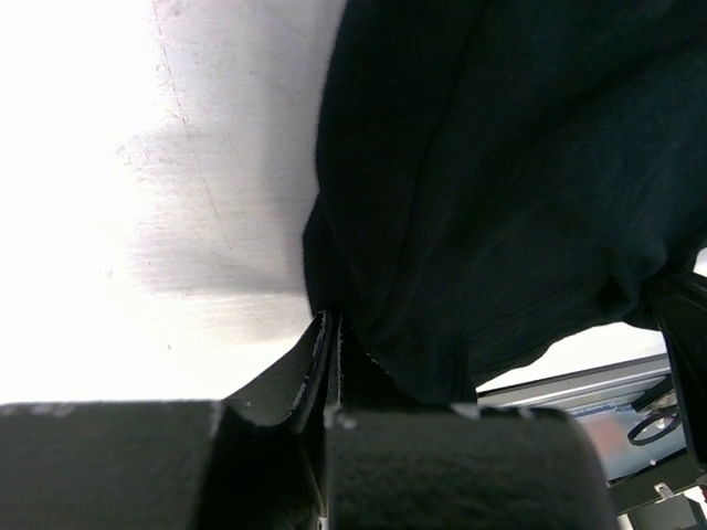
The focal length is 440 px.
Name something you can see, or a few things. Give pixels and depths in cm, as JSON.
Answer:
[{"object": "underwear", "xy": [497, 177], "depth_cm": 13.2}]

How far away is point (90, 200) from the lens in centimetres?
10.5

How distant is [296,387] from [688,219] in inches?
7.08

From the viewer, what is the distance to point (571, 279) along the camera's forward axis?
0.186m

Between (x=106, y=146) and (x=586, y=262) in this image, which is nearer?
(x=106, y=146)

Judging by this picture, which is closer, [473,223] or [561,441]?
[561,441]

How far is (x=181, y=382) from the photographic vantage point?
0.178 meters

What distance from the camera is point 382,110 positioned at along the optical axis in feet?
0.344

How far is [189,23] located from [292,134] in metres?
0.032

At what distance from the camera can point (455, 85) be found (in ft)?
0.337

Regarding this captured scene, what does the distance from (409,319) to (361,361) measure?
0.250 feet

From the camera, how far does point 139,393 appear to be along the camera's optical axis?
175mm

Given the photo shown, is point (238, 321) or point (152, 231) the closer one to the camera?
point (152, 231)

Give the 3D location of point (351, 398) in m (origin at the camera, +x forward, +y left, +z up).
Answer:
(0.078, 0.000, -0.023)

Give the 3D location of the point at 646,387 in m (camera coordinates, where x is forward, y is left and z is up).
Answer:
(0.397, -0.273, -0.108)

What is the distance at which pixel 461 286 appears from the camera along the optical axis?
165 mm

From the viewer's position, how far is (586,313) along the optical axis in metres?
0.211
